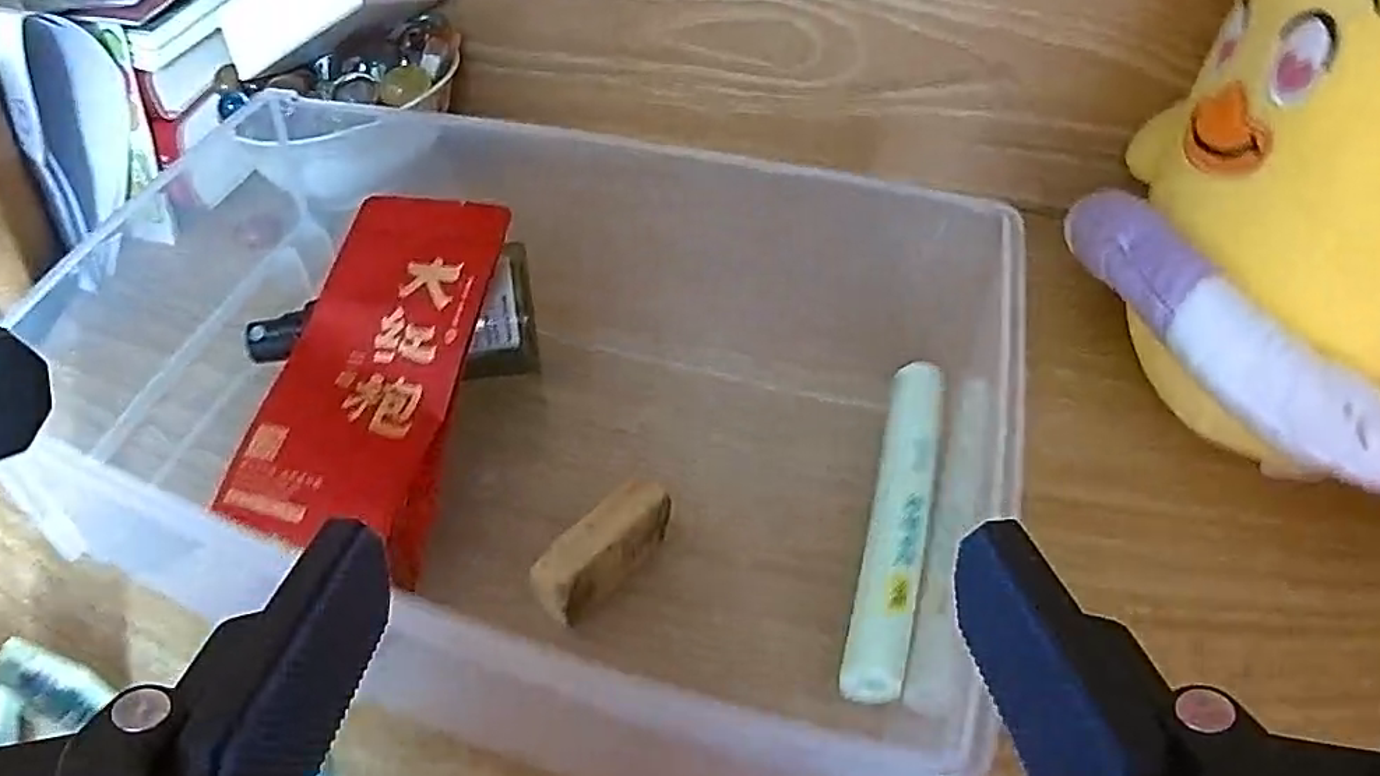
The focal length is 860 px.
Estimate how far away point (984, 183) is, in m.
0.351
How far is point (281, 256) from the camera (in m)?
0.300
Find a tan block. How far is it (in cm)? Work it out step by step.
Position in the image: (604, 526)
Edges: (540, 604), (669, 495)
Size in pixels = √((669 - 540)² + (604 - 495)²) = 169 px
Actual size ≈ 4.2 cm
Depth = focal length × actual size / size in pixels = 860 × 4.2 / 169 = 21.4 cm
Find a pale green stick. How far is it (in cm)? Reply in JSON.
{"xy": [894, 531], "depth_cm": 21.5}
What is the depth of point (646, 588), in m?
0.220
